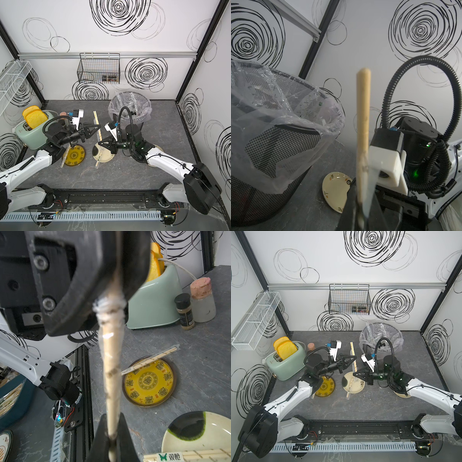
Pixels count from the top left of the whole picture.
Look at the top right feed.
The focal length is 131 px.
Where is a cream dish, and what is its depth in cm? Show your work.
Pixel: (334, 190)
Endpoints: (329, 206), (340, 172)
Span in the image = sqrt((340 - 329)^2 + (206 - 172)^2) = 36 px
Physical span: about 12.7 cm
Distance = focal length * physical span / span in the image = 131 * 12.7 / 36 = 46.2 cm
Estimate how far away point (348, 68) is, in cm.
72.3
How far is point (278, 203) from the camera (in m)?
0.292
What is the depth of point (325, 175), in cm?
50.5
